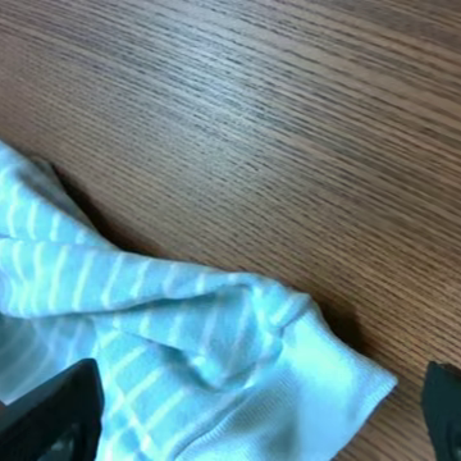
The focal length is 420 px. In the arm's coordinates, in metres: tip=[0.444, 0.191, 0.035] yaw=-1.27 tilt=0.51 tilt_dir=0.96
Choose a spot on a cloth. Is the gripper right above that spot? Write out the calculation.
Cloth: at (234, 383)
Where the gripper would land: (304, 345)
Gap right in the picture ≈ -0.021 m
Gap up in the picture ≈ -0.014 m
Picture right, in the arm's axes = (cos(yaw), sin(yaw)) = (cos(-1.27), sin(-1.27)) = (0.296, -0.955)
Picture up, in the arm's axes = (-sin(yaw), cos(yaw)) = (0.955, 0.296)
Move = gap right · picture right + gap up · picture up = -0.021 · (0.296, -0.955) + (-0.014) · (0.955, 0.296) = (-0.020, 0.016) m
Target = tip + move = (0.444, 0.191) + (-0.020, 0.016) = (0.424, 0.207) m
Distance to move = √((-0.020)² + 0.016²) = 0.026 m
Lined up (within 0.02 m)? 0.026 ≥ 0.02, so no
